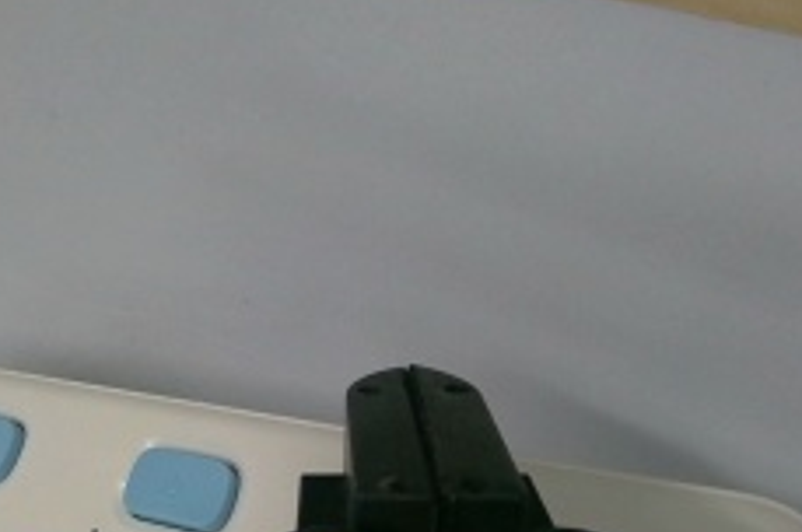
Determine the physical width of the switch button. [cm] about 1.1 centimeters
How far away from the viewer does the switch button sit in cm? about 11.8 centimeters
